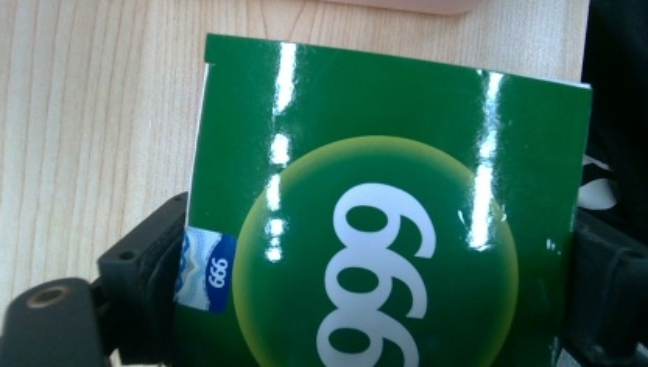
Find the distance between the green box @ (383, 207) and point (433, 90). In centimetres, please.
About 2.3 centimetres.

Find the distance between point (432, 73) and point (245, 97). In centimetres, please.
About 3.4 centimetres.

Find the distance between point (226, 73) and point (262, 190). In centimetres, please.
About 2.2 centimetres.

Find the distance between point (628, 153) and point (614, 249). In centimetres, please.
About 18.5 centimetres.

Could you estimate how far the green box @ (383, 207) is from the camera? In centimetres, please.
6.2 centimetres.

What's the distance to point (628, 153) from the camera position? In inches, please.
It's roughly 7.7 inches from the lens.

